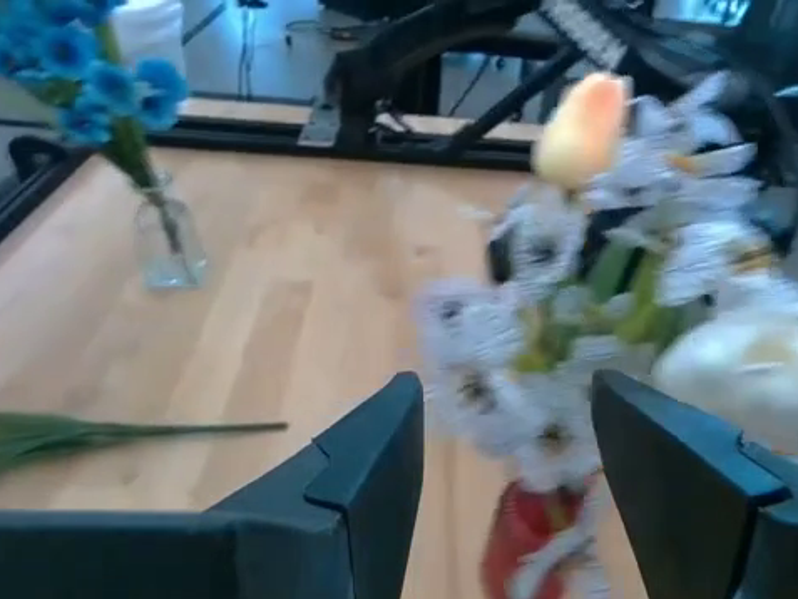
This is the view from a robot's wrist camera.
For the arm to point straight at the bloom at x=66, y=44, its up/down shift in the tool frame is 101 mm up.
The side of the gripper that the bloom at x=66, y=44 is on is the left.
